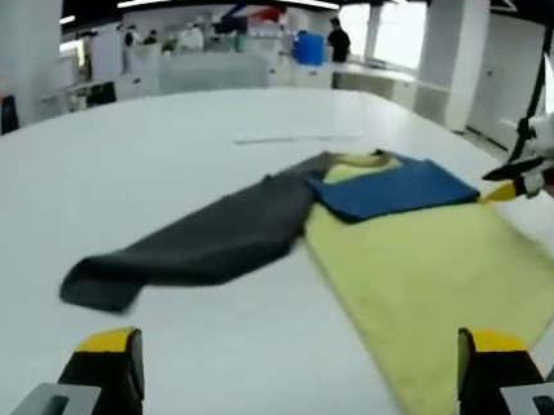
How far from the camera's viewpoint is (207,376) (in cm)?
17.0

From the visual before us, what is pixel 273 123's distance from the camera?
0.649 metres

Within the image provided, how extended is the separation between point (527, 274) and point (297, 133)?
0.510 m

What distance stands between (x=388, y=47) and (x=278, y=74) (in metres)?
3.692

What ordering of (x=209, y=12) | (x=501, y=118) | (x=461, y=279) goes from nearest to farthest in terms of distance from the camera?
(x=461, y=279) < (x=501, y=118) < (x=209, y=12)

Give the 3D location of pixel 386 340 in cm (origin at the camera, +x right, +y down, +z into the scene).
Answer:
(8.7, 10.8, 19.1)

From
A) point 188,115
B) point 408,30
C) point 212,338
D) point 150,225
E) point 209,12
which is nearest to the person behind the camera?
point 212,338

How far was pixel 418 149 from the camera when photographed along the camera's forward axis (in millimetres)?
574

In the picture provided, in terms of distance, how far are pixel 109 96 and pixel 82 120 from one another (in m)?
1.713

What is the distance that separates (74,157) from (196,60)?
0.757m

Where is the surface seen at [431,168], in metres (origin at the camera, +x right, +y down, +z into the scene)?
(0.290, -0.076, 0.457)

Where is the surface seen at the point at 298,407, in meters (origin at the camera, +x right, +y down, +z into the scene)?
(0.012, 0.137, 0.151)

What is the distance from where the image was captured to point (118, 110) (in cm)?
83.5

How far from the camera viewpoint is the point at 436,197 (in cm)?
37.1

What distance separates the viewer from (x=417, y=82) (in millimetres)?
2766

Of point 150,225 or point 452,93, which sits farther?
point 452,93

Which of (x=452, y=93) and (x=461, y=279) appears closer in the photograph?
(x=461, y=279)

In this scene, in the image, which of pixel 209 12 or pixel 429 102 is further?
pixel 209 12

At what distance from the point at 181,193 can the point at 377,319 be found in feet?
1.019

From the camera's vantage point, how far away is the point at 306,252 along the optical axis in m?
0.284

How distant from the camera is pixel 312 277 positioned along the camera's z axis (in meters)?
0.257

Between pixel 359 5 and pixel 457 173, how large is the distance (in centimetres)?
639.3

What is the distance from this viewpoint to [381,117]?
30.97 inches
